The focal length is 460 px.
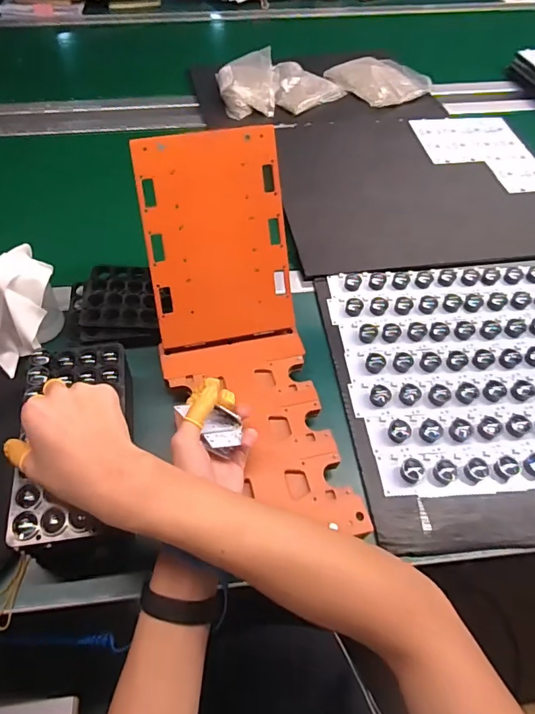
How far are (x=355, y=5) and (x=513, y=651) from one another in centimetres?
156.2

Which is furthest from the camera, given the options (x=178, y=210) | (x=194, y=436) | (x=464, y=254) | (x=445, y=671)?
(x=464, y=254)

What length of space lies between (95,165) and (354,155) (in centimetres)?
52.1

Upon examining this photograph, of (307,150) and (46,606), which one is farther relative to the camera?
(307,150)

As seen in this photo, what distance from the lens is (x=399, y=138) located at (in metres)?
0.84

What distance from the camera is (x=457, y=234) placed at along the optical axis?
2.277 ft

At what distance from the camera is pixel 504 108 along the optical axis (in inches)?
40.43

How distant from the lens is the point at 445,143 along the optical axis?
838 millimetres

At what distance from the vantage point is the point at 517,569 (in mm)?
901

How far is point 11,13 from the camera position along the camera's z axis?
1.04 m

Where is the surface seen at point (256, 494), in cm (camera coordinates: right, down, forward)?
(-1.3, 13.2, 46.0)

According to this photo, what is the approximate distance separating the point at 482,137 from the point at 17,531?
94.5cm

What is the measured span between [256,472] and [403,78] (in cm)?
89.9

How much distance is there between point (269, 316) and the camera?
54.0 cm

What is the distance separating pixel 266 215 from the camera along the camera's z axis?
20.17 inches

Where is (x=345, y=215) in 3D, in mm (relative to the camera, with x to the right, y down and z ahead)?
(119, -223, 714)

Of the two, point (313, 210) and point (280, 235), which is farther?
point (313, 210)

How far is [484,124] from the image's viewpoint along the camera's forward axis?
2.859 ft

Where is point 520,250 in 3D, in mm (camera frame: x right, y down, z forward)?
(361, -157, 694)

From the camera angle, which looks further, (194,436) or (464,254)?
(464,254)

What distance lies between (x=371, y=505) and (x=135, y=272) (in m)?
0.40

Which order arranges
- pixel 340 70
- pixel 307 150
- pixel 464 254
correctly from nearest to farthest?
1. pixel 464 254
2. pixel 307 150
3. pixel 340 70

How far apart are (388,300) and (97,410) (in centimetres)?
41.8
